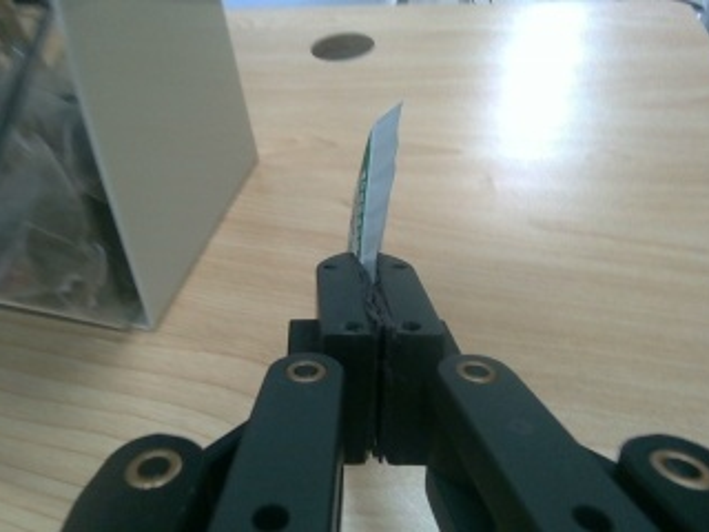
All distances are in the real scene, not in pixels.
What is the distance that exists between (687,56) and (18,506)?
1.403ft

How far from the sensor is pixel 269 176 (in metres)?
0.270

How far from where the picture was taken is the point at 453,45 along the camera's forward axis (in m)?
0.361

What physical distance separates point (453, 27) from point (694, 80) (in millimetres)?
168

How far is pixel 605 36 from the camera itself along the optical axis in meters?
0.351

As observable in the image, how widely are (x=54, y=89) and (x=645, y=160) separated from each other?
0.268 metres

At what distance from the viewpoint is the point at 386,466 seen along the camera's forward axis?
0.521ft

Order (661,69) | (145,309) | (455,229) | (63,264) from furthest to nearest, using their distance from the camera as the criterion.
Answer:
(661,69) > (455,229) > (145,309) > (63,264)

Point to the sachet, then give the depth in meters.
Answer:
(379,189), 0.118 meters

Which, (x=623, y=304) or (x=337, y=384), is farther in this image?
(x=623, y=304)

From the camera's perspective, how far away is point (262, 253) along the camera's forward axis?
0.749 ft

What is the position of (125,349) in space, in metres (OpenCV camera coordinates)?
(-0.097, 0.035, 0.196)

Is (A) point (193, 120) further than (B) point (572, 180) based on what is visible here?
No

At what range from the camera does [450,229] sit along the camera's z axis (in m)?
0.231

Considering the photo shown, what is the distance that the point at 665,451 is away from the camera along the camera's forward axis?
5.8cm

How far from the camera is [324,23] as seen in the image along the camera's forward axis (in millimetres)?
411

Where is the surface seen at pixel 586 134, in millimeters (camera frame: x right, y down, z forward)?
(127, -73, 275)

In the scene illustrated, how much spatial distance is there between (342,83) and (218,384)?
23.8 centimetres
